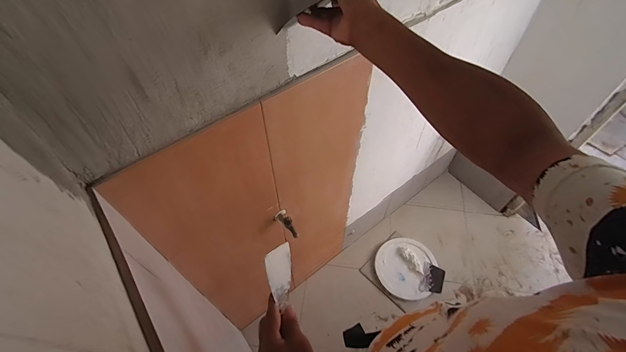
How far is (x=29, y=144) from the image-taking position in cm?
36.3

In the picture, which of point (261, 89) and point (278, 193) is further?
point (278, 193)

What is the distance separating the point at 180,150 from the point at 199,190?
0.492ft

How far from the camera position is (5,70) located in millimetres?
342

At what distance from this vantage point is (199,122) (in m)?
0.548

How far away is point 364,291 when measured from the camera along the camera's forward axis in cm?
167.6

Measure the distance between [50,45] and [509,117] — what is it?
521 mm

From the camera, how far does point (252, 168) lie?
2.397ft

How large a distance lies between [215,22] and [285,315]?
0.438 m

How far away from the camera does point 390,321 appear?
1595mm

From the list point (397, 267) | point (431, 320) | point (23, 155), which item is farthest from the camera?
point (397, 267)

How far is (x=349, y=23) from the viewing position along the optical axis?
431 millimetres

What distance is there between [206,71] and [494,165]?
0.425 meters

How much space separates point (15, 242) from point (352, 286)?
1609 mm

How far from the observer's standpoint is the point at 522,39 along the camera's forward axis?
51.75 inches

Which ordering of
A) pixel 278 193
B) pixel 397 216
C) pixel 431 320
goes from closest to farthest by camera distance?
1. pixel 431 320
2. pixel 278 193
3. pixel 397 216

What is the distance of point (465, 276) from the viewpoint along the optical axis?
176.8cm

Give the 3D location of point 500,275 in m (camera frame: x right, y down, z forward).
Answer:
(1.034, 0.549, 1.763)

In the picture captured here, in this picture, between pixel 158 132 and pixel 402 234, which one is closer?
pixel 158 132

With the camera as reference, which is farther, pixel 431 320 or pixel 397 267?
pixel 397 267

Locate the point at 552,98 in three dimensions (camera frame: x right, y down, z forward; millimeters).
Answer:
(1023, -331, 1371)

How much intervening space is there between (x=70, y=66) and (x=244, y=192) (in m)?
0.460

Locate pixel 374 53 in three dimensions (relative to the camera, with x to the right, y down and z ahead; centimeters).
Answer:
(8.2, -16.3, 42.7)
